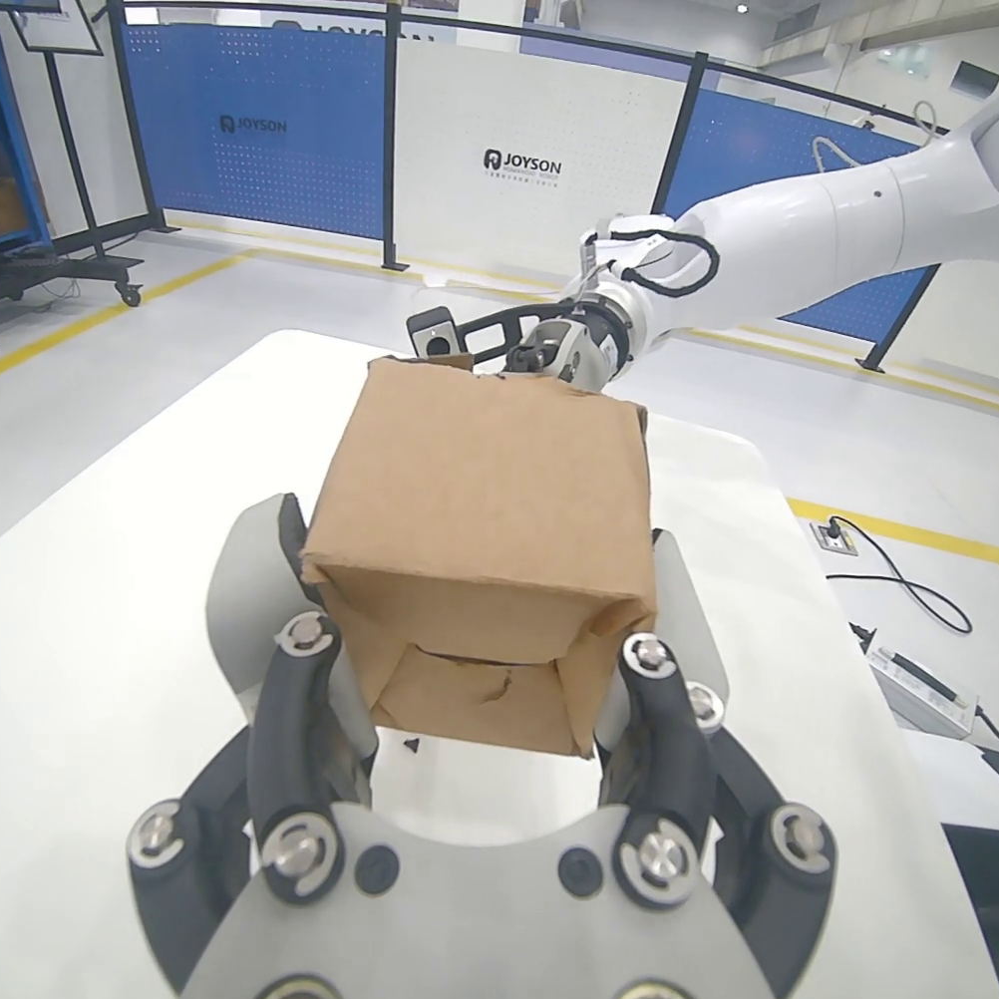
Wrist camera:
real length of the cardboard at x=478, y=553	10 cm.
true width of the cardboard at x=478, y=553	7 cm.
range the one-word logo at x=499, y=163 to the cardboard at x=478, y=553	307 cm.
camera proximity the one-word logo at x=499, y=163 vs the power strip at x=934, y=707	The power strip.
